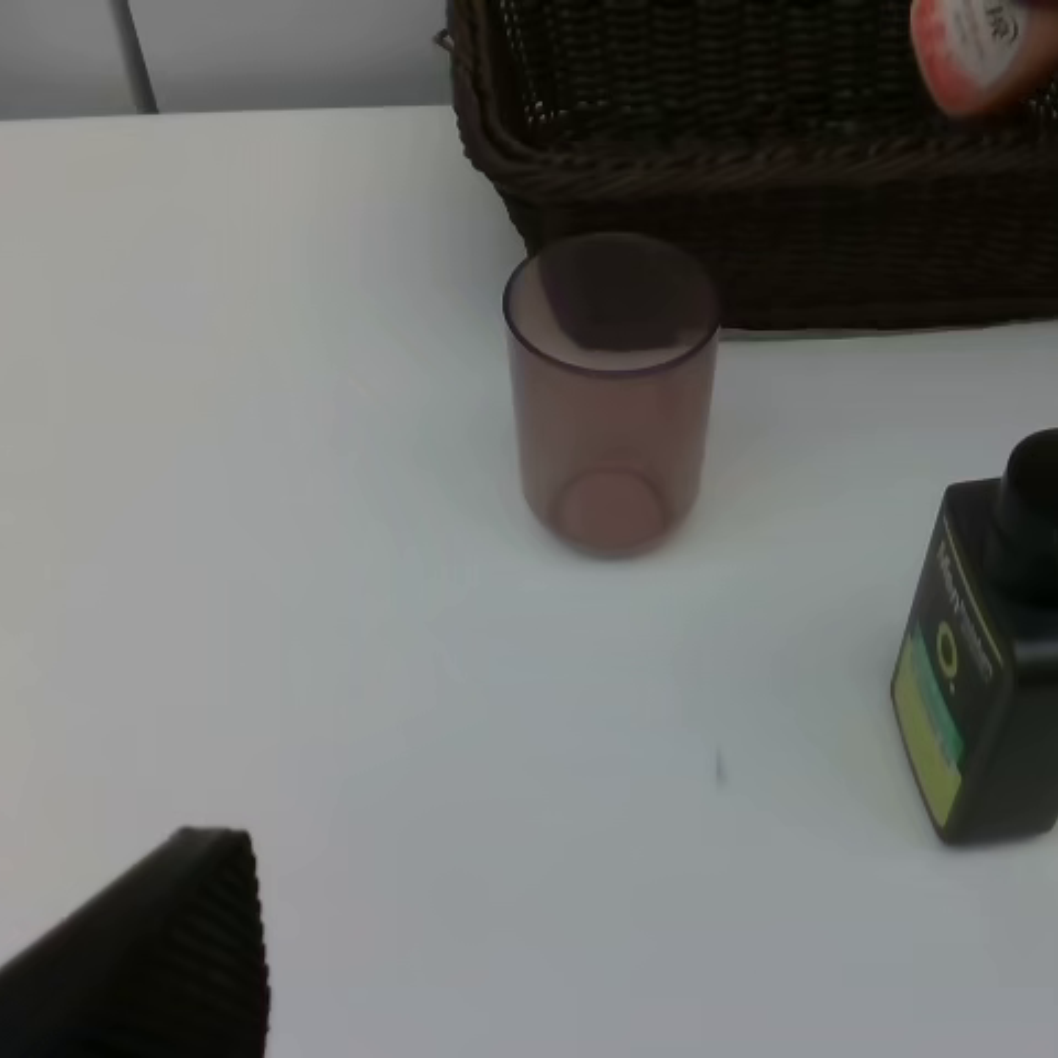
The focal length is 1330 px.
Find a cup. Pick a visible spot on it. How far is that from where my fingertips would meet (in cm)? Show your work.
Where the fingertips would meet: at (678, 863), depth ≈ 12.4 cm
Cup: at (611, 391), depth ≈ 40.2 cm
Ahead = object depth - fingertip depth = 40.2 - 12.4 = 27.8 cm
Right of the fingertips ≈ -1.2 cm
Down from the fingertips ≈ -7.4 cm
Total distance = sqrt(ahead^2 + right^2 + down^2) = sqrt(27.8^2 + (-1.2)^2 + (-7.4)^2) = 28.8 cm
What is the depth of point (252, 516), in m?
0.479
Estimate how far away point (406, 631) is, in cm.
44.9
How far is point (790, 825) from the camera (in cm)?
40.9
